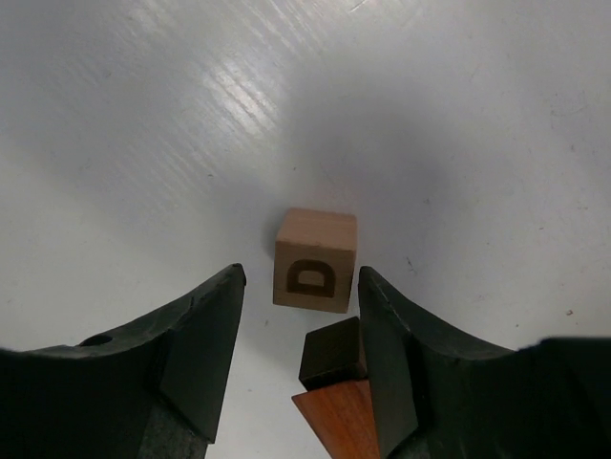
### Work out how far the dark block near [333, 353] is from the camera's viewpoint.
16.4 cm

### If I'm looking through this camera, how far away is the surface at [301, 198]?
15.9 cm

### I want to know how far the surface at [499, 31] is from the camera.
12.4 cm

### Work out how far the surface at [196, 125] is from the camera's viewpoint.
14.9 cm

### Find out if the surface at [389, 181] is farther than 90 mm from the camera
Yes

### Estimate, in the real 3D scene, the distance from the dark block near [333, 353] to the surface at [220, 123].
10.8 cm

